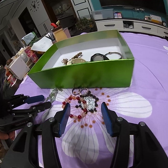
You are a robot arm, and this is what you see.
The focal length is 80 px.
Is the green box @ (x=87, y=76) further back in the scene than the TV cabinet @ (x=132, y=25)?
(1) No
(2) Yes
1
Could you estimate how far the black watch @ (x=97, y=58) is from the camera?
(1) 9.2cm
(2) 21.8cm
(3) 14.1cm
2
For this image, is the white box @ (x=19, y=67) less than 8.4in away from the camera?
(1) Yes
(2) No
2
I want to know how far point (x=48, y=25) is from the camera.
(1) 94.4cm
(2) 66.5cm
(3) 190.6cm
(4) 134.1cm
3
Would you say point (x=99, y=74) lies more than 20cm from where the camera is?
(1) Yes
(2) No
2
